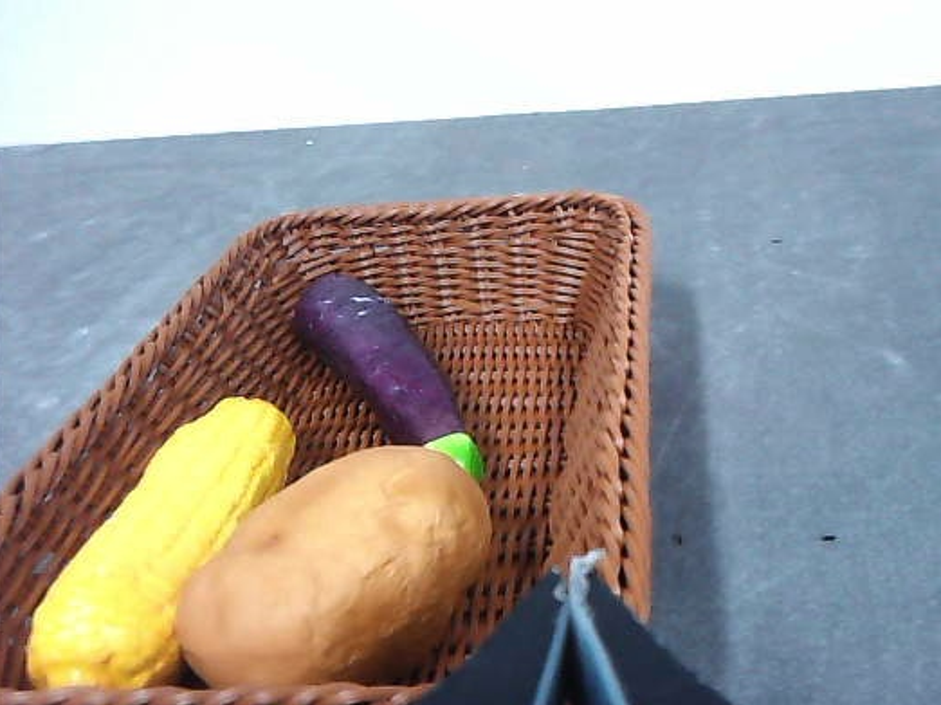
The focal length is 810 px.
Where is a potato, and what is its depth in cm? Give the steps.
Position in the image: (339, 577)
Opposite edges: (201, 568), (486, 562)
Span in the image = √((486 − 201)² + (568 − 562)²) = 285 px
Physical span ≈ 7.6 cm
Distance from the camera = focal length × physical span / span in the image = 810 × 7.6 / 285 = 21.6 cm
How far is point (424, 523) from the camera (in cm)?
22.0
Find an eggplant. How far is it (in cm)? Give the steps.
Position in the image: (343, 320)
Opposite edges: (371, 402), (428, 352)
Span in the image = √((428 − 371)² + (402 − 352)²) = 76 px
Physical span ≈ 3.0 cm
Distance from the camera = focal length × physical span / span in the image = 810 × 3.0 / 76 = 32.0 cm
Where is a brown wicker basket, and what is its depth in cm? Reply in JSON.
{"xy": [523, 289], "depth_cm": 39.8}
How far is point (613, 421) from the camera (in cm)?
24.7
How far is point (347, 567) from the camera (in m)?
0.21
